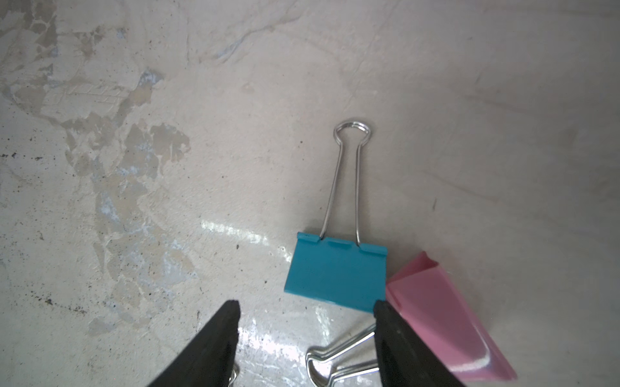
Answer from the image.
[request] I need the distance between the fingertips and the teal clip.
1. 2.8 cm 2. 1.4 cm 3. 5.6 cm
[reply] 1.
